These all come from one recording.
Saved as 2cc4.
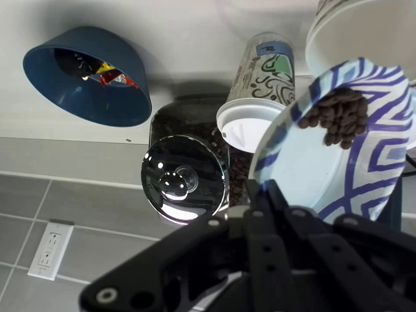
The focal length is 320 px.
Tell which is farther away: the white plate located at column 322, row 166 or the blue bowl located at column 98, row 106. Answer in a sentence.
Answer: When the white plate located at column 322, row 166 and the blue bowl located at column 98, row 106 are compared by camera distance, the farther is the blue bowl.
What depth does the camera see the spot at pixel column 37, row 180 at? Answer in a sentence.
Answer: The spot at pixel column 37, row 180 lies at roughly 0.755 m from the camera.
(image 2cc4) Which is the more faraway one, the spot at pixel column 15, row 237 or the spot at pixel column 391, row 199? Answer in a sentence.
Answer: Between the spot at pixel column 15, row 237 and the spot at pixel column 391, row 199, the greater distance from the camera belongs to the spot at pixel column 15, row 237.
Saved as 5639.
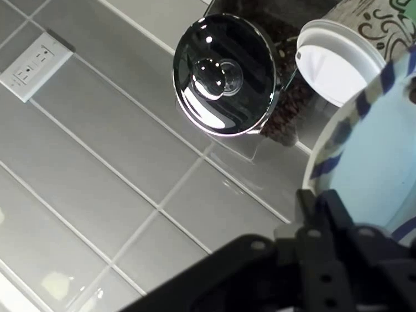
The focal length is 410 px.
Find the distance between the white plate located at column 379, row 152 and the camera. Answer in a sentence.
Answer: The white plate located at column 379, row 152 lies at roughly 0.192 m from the camera.
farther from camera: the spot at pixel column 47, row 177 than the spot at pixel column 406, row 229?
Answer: yes
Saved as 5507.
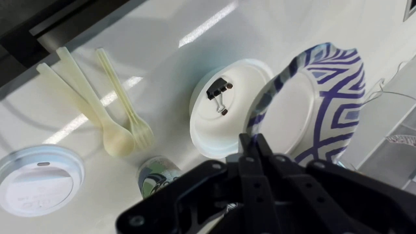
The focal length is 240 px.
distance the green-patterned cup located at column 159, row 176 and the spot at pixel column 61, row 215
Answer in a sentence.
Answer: As the crow flies, the green-patterned cup located at column 159, row 176 to the spot at pixel column 61, row 215 is 0.142 m.
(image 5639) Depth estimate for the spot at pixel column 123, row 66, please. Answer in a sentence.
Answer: The scene depth at the spot at pixel column 123, row 66 is 0.679 m.
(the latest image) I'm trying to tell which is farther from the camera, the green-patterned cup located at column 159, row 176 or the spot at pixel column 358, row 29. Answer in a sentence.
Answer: Comparing the green-patterned cup located at column 159, row 176 with the spot at pixel column 358, row 29, the object at greater depth is the spot at pixel column 358, row 29.
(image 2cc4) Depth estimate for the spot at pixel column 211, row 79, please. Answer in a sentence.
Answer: Relative to the camera, the spot at pixel column 211, row 79 sits at a depth of 0.479 m.
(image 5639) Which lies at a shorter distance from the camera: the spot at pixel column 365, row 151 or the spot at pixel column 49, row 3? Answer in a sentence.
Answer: Comparing the spot at pixel column 365, row 151 and the spot at pixel column 49, row 3, the smaller distance from the camera belongs to the spot at pixel column 365, row 151.
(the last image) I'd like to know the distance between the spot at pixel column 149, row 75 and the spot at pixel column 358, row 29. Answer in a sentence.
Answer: The direct distance between the spot at pixel column 149, row 75 and the spot at pixel column 358, row 29 works out to 0.481 m.
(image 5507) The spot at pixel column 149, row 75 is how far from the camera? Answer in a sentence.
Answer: Measured from the camera, the spot at pixel column 149, row 75 is 0.301 m away.
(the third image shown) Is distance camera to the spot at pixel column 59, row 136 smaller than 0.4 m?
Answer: yes
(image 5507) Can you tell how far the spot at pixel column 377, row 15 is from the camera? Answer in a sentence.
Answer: The depth of the spot at pixel column 377, row 15 is 0.542 m.
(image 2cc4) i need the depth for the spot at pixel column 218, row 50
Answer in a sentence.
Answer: Measured from the camera, the spot at pixel column 218, row 50 is 0.421 m away.
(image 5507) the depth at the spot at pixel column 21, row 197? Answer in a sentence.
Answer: Along the camera's viewing axis, the spot at pixel column 21, row 197 is 0.263 m out.
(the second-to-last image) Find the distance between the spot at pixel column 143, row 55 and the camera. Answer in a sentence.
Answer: The distance between the lens and the spot at pixel column 143, row 55 is 0.678 m.
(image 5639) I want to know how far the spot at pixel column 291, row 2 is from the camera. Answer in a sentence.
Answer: The range from the camera to the spot at pixel column 291, row 2 is 0.439 m.
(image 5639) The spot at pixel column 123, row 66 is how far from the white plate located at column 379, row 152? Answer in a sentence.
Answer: The 3D distance between the white plate located at column 379, row 152 and the spot at pixel column 123, row 66 comes to 0.553 m.
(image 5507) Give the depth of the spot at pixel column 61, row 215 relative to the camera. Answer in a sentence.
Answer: The spot at pixel column 61, row 215 lies at roughly 0.322 m from the camera.
